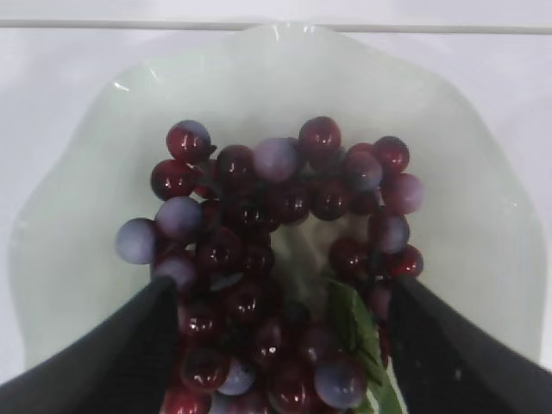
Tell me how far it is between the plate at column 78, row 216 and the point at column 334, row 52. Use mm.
Roughly 152 millimeters.

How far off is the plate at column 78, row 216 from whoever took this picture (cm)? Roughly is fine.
21 centimeters.

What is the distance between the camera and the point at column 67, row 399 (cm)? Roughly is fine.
It's roughly 6 centimeters from the lens.

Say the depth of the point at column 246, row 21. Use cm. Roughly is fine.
The depth is 23 centimeters.

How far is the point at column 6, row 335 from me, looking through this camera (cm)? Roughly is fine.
It's about 20 centimeters away.

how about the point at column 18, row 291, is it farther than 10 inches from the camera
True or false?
False.

